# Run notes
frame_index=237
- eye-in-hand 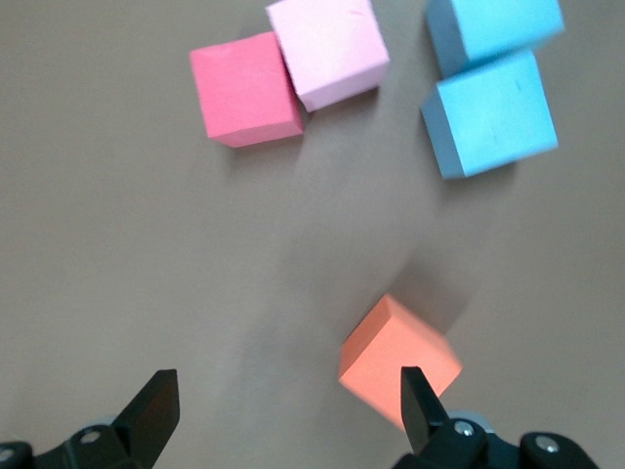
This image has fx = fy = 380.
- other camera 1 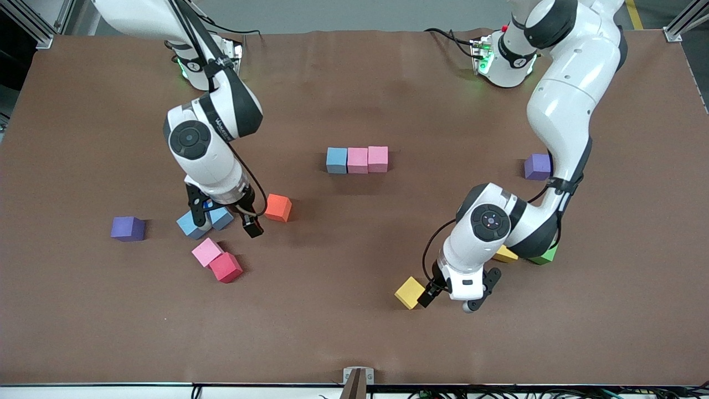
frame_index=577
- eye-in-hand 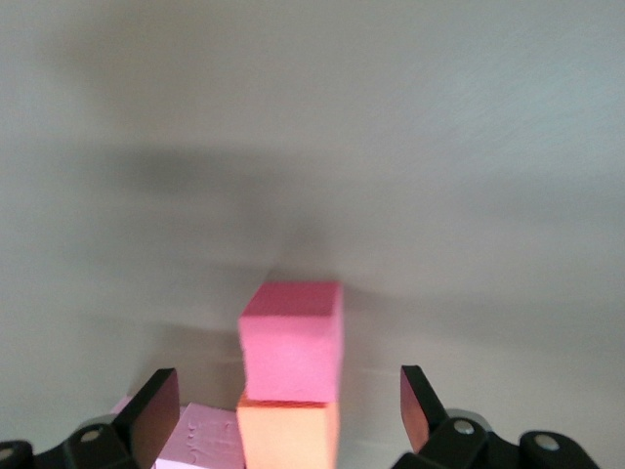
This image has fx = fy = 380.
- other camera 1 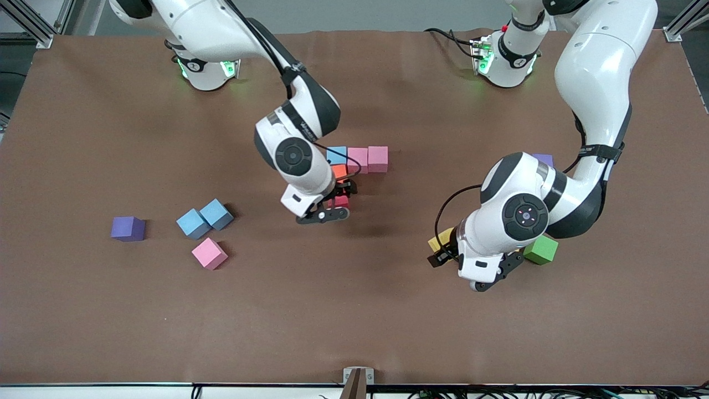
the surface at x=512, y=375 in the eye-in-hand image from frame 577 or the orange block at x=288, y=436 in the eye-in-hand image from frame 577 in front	orange block at x=288, y=436 in the eye-in-hand image from frame 577
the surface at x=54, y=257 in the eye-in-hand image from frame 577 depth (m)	0.303
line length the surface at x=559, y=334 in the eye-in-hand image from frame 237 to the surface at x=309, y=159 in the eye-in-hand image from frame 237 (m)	0.250
